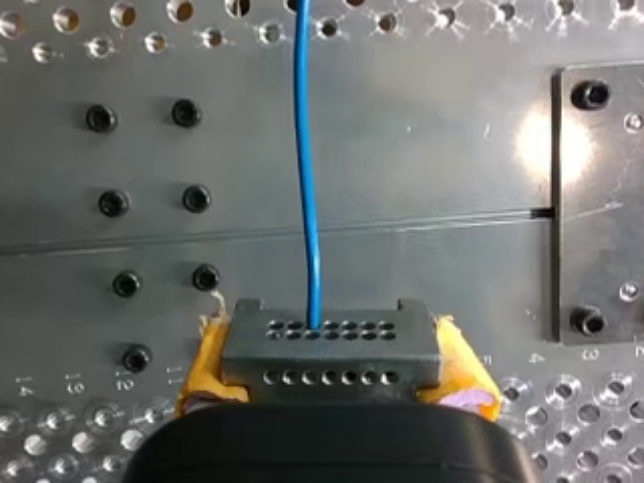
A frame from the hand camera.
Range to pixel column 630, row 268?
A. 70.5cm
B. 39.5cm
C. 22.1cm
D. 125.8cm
C
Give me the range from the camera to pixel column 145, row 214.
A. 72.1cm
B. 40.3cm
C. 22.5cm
C
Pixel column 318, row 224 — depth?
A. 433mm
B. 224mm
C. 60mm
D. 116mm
B
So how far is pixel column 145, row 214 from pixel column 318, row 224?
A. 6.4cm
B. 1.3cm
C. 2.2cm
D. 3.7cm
A
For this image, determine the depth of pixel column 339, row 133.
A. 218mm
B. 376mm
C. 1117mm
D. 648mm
A
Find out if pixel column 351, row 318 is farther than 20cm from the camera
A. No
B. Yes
A
